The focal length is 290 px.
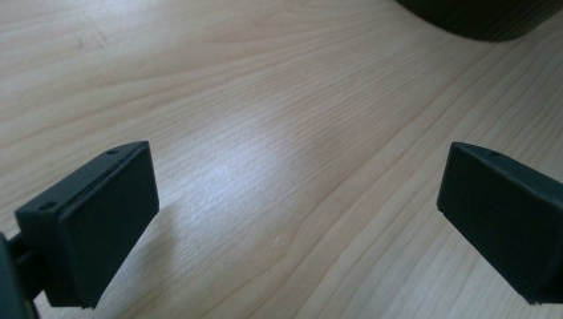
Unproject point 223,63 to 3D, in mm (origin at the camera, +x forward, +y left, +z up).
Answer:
(158, 32, 53)

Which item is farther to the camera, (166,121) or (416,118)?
(416,118)

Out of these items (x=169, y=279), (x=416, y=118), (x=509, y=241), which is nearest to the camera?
(x=509, y=241)

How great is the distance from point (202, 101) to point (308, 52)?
74 mm

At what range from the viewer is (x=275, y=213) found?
0.132m

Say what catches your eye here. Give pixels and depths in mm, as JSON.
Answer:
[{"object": "bin", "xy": [478, 16], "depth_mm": 210}]

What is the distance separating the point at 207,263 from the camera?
117 millimetres

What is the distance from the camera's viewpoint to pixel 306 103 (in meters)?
0.160

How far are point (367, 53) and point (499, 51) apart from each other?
0.130 metres

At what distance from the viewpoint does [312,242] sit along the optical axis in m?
0.130

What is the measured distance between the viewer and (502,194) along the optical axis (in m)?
0.070

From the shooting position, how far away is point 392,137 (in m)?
0.166

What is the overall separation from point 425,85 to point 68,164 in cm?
20.5

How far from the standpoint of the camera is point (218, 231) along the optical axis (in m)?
0.123

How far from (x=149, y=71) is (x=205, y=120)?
3.9 centimetres

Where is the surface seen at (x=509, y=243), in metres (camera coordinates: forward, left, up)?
(0.069, -0.055, -0.020)

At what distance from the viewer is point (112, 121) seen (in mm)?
130

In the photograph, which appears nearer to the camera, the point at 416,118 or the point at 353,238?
the point at 353,238
